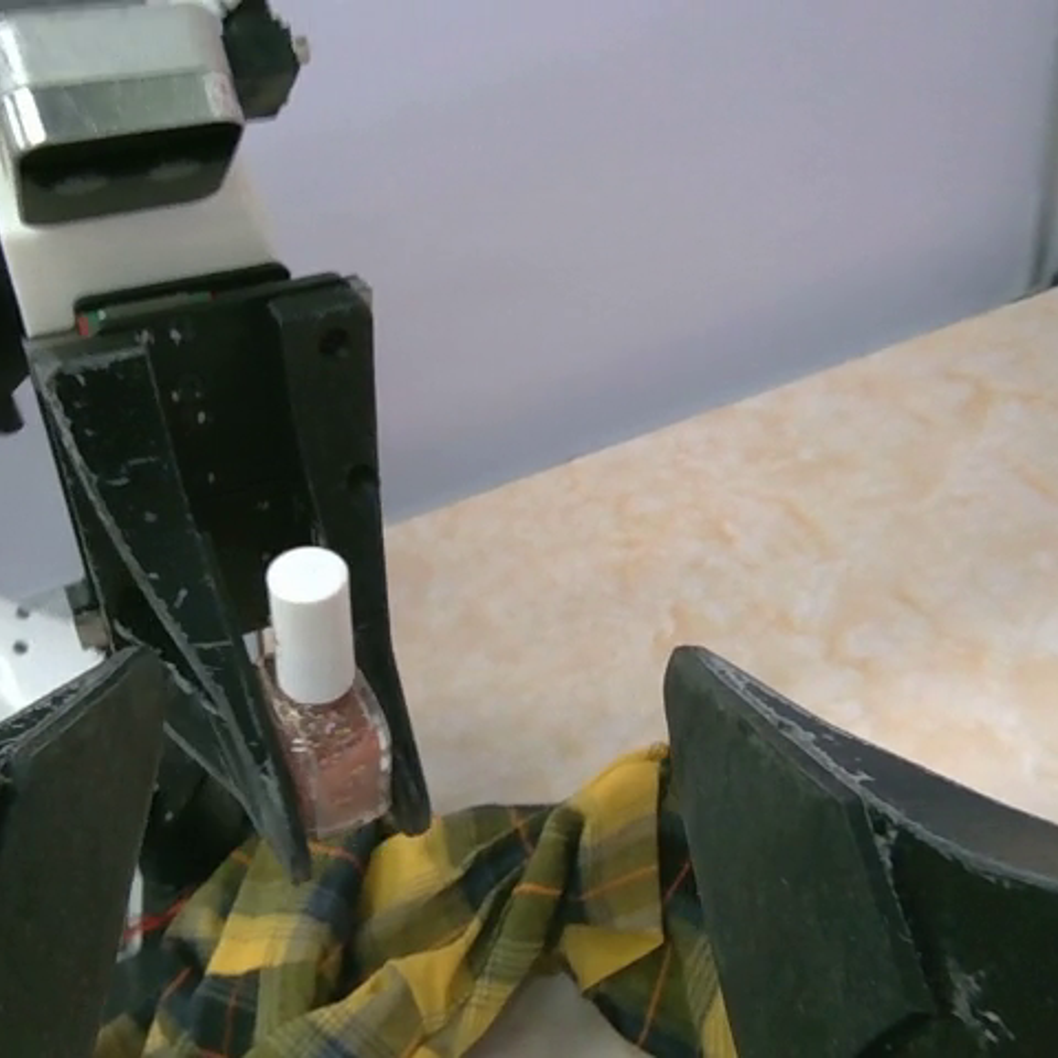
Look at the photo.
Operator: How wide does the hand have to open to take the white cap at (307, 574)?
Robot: 1.5 cm.
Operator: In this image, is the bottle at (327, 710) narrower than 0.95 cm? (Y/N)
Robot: N.
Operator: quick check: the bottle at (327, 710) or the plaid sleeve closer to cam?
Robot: The bottle.
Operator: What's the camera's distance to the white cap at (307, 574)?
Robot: 18.4 cm.
